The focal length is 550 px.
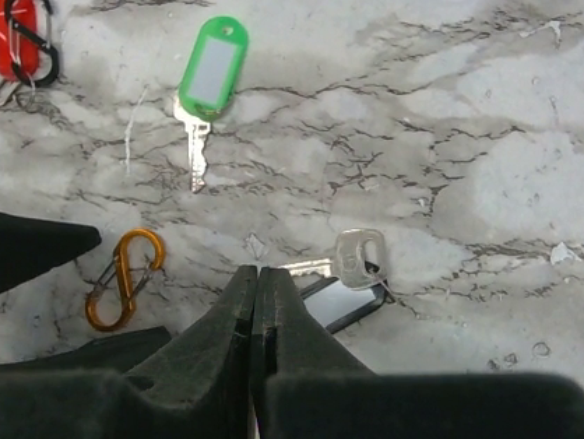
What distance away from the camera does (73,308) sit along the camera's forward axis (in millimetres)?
258

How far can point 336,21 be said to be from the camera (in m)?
0.241

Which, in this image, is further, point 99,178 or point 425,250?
point 99,178

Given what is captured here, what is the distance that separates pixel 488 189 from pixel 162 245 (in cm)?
14.3

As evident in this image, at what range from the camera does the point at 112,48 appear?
265mm

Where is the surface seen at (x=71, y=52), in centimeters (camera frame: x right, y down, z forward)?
(-11.0, -8.3, 27.0)

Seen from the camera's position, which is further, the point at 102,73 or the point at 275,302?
the point at 102,73

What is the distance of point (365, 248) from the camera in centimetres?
23.0

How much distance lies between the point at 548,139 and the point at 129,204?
7.22 inches

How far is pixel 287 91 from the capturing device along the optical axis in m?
0.243

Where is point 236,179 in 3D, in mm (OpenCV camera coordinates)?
(-25, -18, 245)

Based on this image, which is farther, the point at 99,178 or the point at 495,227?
the point at 99,178

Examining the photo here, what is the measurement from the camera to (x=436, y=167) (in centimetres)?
22.6

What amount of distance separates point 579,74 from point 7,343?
0.282 metres

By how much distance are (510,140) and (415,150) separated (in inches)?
1.47

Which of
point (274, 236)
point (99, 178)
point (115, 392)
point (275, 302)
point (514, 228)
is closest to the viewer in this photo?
point (115, 392)

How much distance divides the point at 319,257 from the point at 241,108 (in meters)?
0.076

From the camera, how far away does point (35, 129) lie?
0.890 feet

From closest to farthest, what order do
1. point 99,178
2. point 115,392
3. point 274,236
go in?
point 115,392 < point 274,236 < point 99,178

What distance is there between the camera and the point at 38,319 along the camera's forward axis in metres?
0.262

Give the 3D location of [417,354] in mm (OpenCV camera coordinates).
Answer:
(50, 54, 222)

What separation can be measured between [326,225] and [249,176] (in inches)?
1.61

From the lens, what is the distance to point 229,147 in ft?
0.811
